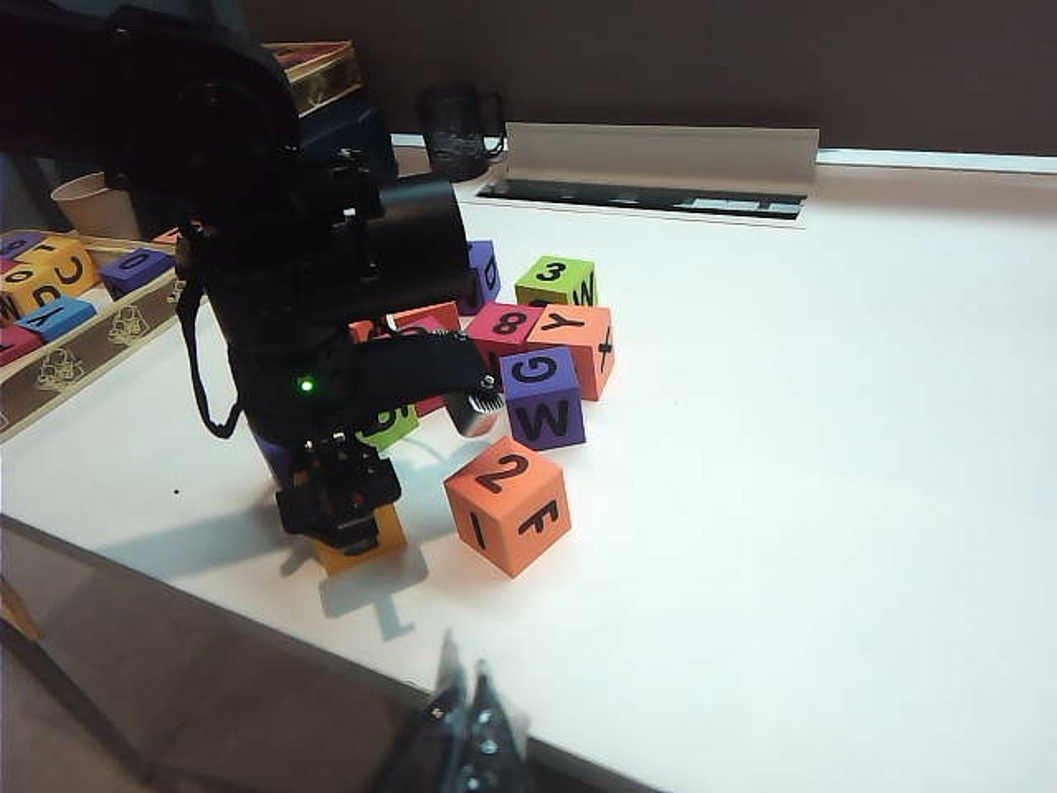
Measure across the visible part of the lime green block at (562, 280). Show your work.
Actual span ≈ 6.2 cm
Endpoints: (517, 280), (593, 280)
Apparent span = 593 - 517 = 76 px
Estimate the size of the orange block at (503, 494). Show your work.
Actual span ≈ 6.8 cm
Endpoints: (473, 460), (548, 546)
Apparent span = √((548 - 473)² + (546 - 460)²) = 114 px
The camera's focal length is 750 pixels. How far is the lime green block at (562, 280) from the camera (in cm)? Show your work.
Distance from the camera = focal length · actual span / apparent span = 750 · 6.2 / 76 = 61.2 cm
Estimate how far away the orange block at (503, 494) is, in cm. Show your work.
Distance from the camera = focal length · actual span / apparent span = 750 · 6.8 / 114 = 44.7 cm
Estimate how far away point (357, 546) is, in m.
0.434
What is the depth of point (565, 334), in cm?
54.4
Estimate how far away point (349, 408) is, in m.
0.377
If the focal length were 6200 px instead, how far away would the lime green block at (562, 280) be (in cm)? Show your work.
Distance from the camera = focal length · actual span / apparent span = 6200 · 6.2 / 76 = 505.8 cm
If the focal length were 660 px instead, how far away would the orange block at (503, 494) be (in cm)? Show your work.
Distance from the camera = focal length · actual span / apparent span = 660 · 6.8 / 114 = 39.4 cm
